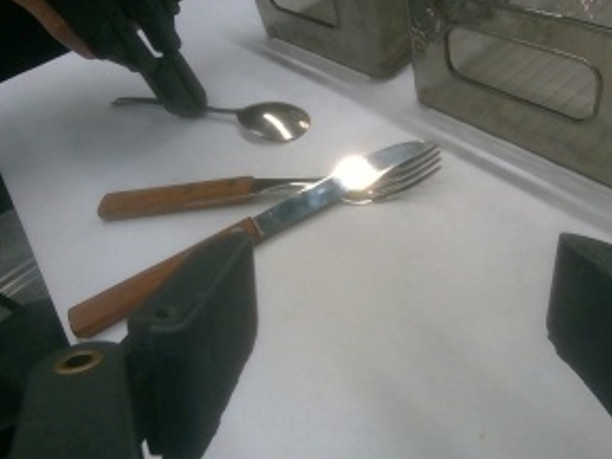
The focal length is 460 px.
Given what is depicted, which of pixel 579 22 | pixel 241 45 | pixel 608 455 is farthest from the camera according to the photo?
pixel 241 45

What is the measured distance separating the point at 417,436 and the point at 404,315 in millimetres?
50

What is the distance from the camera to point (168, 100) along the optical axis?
13.14 inches

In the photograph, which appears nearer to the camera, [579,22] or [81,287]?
[579,22]

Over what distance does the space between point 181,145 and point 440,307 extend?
0.704ft

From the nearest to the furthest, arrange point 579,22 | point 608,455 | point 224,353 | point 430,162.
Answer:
point 224,353, point 608,455, point 579,22, point 430,162

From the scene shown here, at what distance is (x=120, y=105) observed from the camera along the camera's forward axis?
0.39 meters

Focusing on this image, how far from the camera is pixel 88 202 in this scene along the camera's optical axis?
0.31 metres

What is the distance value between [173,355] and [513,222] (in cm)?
18.4

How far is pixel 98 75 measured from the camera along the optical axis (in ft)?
1.41

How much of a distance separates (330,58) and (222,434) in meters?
0.27

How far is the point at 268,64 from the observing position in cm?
37.0

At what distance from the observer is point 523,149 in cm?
23.7

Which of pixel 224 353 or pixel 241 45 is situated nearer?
pixel 224 353

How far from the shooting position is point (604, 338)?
76 millimetres

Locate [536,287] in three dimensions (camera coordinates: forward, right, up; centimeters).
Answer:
(18.4, 9.7, -2.5)

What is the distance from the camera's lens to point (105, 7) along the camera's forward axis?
0.930 ft

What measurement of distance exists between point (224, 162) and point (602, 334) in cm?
25.4

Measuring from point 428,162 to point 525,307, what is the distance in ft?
0.31

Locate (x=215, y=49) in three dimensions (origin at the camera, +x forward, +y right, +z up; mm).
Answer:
(410, -76, 155)

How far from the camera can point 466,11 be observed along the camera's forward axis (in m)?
0.21

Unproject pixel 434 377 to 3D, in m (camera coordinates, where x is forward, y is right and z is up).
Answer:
(0.173, 0.050, -0.057)
